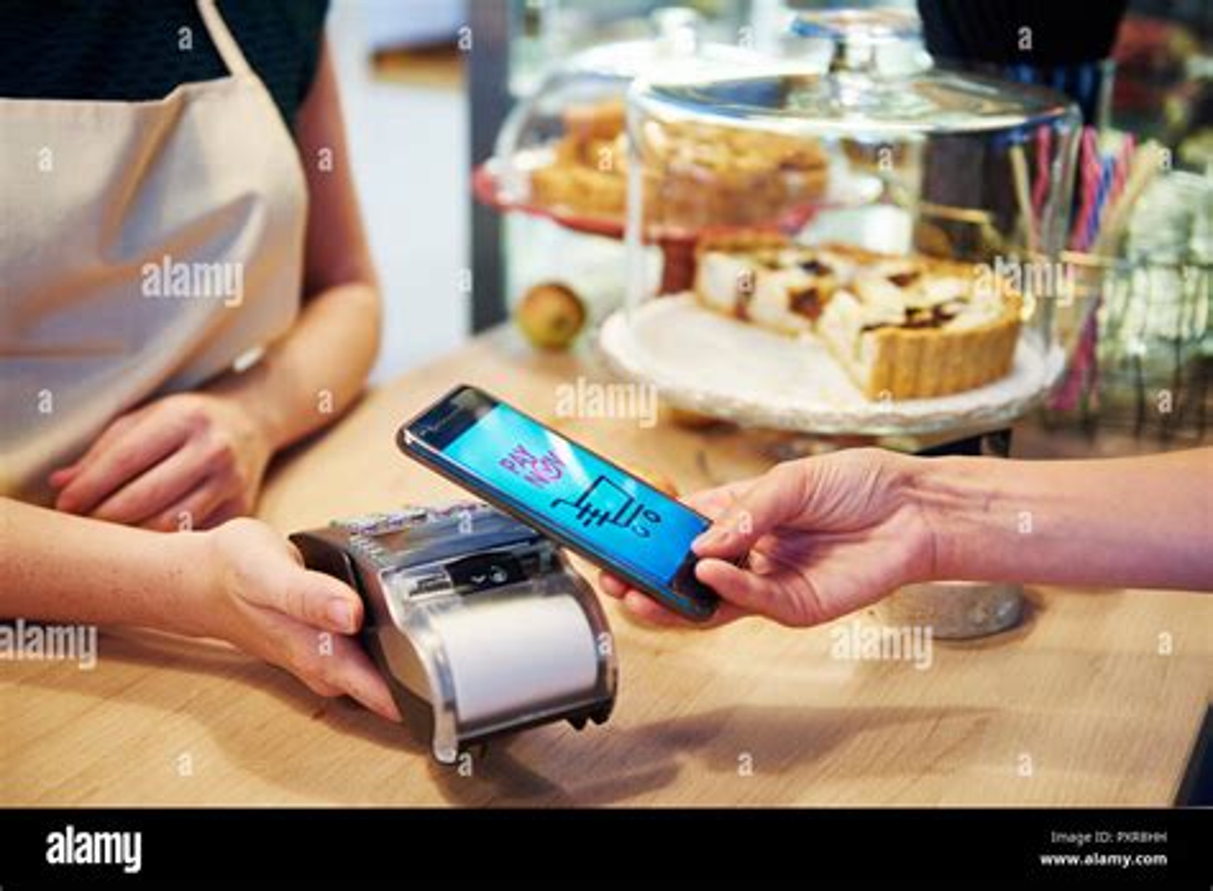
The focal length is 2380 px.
Q1. What would a ruler say the baked goods tray at 799,377 is, lengthwise in feet?
A1. 0.8 feet

Q2. In the real world, how wide is the white receipt paper at 518,654 in feet?
A2. 0.2 feet

Q3. What's the span of the smartphone at 564,495 along its longest direction in feet?
A3. 0.5 feet

Q4. Camera-to-baked goods tray at 799,377 range in feet?
A4. 4.6 feet

Q5. Give me the depth of the glass cake dome at 592,124. Use feet.
A5. 5.6 feet

Q6. distance the glass cake dome at 592,124 and the baked goods tray at 799,377
Use feet.
A6. 1.3 feet

